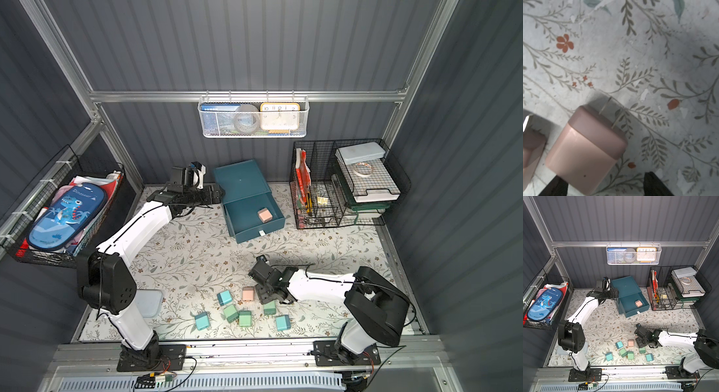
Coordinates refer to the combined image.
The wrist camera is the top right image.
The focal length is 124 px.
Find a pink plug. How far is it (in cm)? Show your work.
Location: (587, 150)
Opposite edges: (561, 131), (611, 168)
Size in pixels = √((611 − 561)² + (168 − 131)²) = 62 px
True size ≈ 4.0 cm
Depth = focal length × true size / size in pixels = 124 × 4.0 / 62 = 8.0 cm
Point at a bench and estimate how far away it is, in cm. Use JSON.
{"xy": [684, 76], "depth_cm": 10.4}
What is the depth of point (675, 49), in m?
0.103
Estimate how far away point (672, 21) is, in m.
0.102
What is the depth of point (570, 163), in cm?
8.1
